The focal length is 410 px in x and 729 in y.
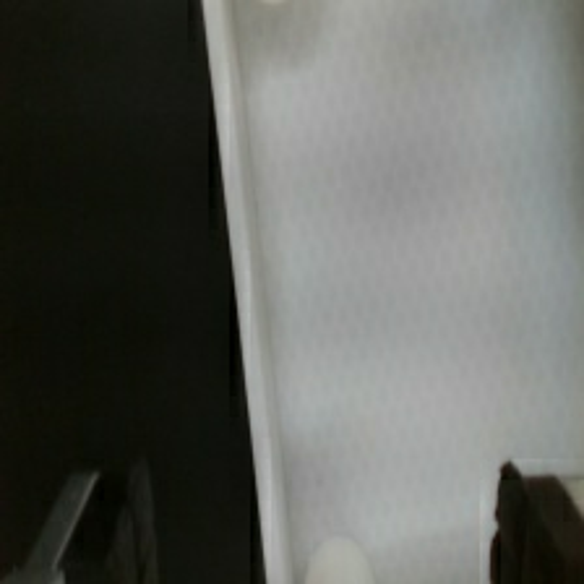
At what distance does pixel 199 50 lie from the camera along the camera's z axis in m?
0.174

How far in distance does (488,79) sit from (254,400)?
117 mm

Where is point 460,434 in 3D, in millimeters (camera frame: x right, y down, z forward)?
(69, 35, 175)

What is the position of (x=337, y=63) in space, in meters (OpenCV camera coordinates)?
(0.017, -0.051, 0.168)

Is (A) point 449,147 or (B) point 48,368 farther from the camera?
(B) point 48,368

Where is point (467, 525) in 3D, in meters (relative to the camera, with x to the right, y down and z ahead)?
(0.073, 0.057, 0.177)

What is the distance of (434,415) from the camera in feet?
0.573

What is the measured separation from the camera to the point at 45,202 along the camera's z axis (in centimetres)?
18.4

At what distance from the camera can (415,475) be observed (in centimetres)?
17.7

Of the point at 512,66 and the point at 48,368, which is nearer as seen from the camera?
the point at 512,66

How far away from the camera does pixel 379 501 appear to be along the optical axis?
178 millimetres

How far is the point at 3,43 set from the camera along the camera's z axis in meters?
0.180

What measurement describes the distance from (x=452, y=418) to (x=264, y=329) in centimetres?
8.2

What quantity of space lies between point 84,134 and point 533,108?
18.7 cm

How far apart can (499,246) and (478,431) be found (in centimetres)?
4.4

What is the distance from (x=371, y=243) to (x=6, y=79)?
0.541 ft

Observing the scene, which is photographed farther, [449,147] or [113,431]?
[113,431]

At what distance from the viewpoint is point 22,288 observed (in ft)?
0.614

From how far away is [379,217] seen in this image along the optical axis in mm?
171

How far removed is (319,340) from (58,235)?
0.119 m

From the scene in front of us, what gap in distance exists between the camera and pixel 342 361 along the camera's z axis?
0.576 ft
